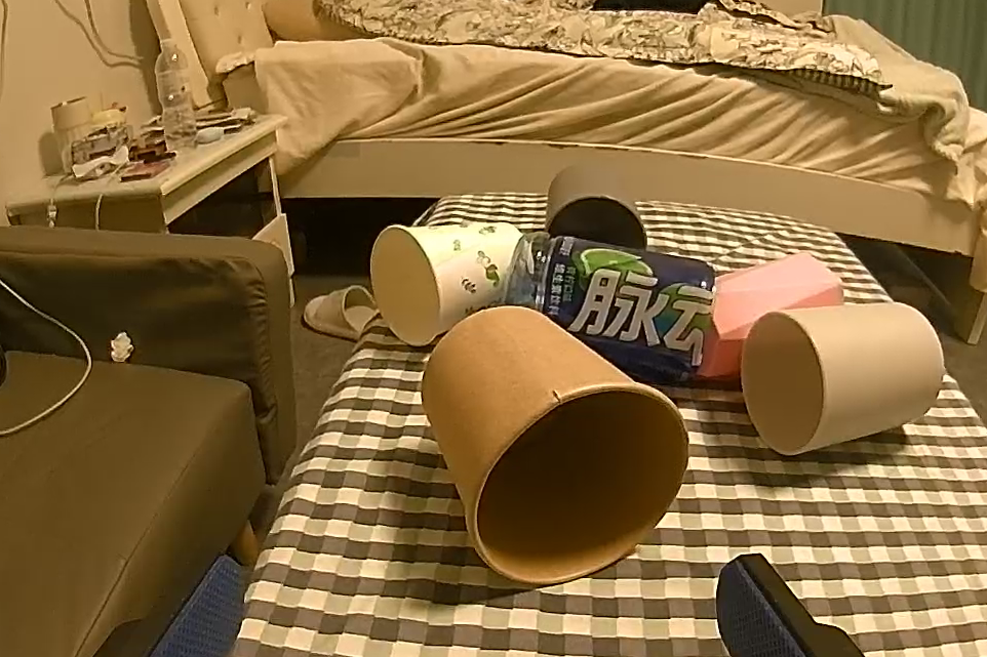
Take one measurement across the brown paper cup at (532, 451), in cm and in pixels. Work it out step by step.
Physical size ≈ 11.1 cm
Endpoints: (424, 380), (652, 529)
Apparent size = √((652 − 424)² + (529 − 380)²) = 272 px
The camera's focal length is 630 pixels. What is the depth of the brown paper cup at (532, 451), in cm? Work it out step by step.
Distance from the camera = focal length × physical size / apparent size = 630 × 11.1 / 272 = 25.7 cm
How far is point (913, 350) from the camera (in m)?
0.267
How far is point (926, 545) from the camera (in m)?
0.238
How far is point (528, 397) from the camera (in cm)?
20.2
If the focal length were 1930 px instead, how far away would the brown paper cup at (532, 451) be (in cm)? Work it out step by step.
Distance from the camera = focal length × physical size / apparent size = 1930 × 11.1 / 272 = 78.8 cm
